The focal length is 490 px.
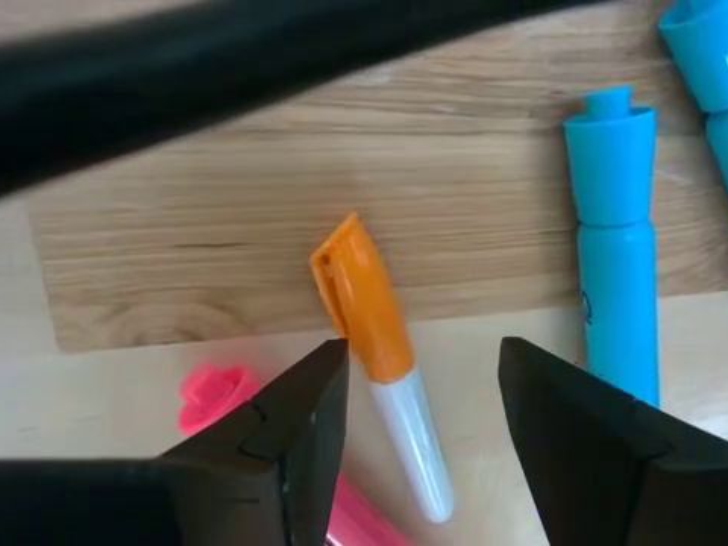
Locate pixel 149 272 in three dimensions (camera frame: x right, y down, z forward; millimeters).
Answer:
(-45, 0, 106)

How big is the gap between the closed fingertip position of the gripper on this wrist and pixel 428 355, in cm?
1.7

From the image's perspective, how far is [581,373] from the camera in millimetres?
84

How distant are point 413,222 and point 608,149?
44 mm

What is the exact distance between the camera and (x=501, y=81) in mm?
107

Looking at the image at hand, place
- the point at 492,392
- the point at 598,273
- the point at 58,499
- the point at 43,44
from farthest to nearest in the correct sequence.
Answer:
the point at 492,392, the point at 598,273, the point at 43,44, the point at 58,499

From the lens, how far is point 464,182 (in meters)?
0.113

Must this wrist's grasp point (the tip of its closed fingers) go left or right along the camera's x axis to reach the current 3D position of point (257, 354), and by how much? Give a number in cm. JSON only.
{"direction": "left", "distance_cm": 4.0}

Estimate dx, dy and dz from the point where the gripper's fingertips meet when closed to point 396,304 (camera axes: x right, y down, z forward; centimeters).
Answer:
(-0.7, -1.3, 0.4)

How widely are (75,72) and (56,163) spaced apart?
0.057ft

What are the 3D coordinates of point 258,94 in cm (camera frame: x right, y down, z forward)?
(-2.1, -3.6, 9.9)

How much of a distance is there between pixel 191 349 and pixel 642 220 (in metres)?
0.105

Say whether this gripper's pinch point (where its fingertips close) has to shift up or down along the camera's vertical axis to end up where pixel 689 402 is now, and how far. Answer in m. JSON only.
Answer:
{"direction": "down", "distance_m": 0.020}

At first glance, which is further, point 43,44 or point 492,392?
point 492,392

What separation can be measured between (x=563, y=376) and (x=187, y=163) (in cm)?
8.2

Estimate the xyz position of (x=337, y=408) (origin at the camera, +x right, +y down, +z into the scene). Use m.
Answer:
(-0.005, 0.025, 0.090)

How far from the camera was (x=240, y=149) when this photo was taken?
10.2 cm

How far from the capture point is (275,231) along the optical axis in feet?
0.355

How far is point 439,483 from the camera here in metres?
0.131

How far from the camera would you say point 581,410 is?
0.071 m

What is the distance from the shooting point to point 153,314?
10.9 cm

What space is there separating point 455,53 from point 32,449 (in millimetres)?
129

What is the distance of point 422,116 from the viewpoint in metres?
0.107

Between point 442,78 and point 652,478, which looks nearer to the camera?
point 652,478

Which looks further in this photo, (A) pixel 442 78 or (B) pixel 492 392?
(B) pixel 492 392

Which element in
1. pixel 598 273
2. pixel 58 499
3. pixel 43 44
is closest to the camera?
pixel 58 499

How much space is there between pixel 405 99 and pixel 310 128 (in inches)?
0.84
